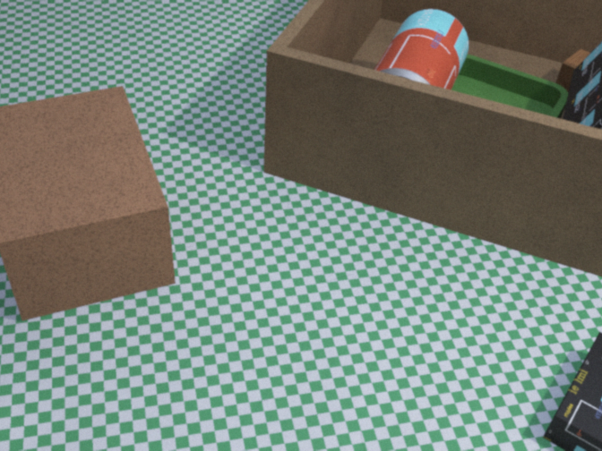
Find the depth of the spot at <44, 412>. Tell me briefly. The spot at <44, 412> sits 479 mm from the camera.
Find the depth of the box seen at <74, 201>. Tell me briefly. The box seen at <74, 201> sits 502 mm from the camera.
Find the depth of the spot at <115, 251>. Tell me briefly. The spot at <115, 251> sits 515 mm from the camera.
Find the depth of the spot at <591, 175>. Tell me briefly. The spot at <591, 175> sits 534 mm from the camera.
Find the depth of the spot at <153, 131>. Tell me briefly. The spot at <153, 131> sits 686 mm from the camera.
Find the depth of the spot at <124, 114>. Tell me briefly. The spot at <124, 114> sits 572 mm from the camera.
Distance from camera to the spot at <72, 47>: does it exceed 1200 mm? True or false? false
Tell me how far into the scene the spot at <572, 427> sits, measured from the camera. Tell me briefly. The range from the camera to the spot at <572, 427> is 464 mm.
